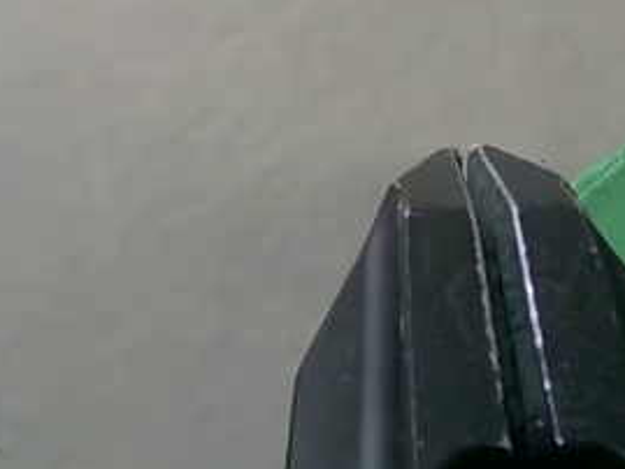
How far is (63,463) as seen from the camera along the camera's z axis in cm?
9.4

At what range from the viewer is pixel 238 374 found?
97 mm

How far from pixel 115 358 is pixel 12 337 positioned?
0.011 metres

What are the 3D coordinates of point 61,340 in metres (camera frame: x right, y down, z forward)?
(-0.026, 0.011, 0.099)

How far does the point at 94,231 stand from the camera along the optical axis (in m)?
0.104

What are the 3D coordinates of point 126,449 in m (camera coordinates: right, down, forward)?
(-0.018, 0.021, 0.095)

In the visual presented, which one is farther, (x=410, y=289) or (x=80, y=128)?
(x=80, y=128)

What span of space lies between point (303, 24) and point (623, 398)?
6.9 cm

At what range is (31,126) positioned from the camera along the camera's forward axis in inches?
4.32

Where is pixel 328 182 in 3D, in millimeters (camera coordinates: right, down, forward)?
(2, -6, 106)

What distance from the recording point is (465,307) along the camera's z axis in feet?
0.222

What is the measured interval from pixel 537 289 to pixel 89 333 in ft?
0.168

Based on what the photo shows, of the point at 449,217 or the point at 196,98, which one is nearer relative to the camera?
the point at 449,217

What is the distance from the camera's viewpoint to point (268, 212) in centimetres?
10.5

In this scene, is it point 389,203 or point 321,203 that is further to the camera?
point 321,203

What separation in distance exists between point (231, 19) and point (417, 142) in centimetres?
2.9

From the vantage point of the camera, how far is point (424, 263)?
72mm

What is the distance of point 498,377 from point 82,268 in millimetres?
55

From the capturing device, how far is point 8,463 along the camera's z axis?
9.5 centimetres

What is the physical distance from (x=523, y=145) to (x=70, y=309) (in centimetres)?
5.4

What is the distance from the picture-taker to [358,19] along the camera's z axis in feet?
0.377
